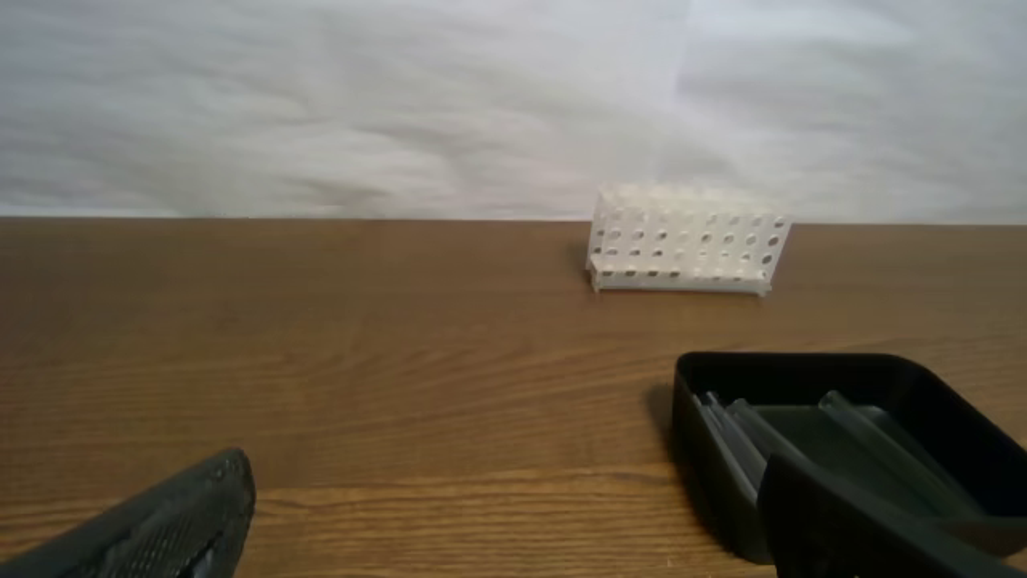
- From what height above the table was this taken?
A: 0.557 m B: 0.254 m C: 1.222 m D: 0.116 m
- B
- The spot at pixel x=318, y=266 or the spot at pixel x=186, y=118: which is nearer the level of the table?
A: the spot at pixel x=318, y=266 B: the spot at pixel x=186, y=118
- A
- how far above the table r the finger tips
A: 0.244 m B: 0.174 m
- B
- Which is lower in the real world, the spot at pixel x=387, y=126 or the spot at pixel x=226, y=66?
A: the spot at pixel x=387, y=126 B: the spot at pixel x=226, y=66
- A
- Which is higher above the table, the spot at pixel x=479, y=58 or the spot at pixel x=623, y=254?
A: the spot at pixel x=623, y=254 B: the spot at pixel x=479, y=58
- B
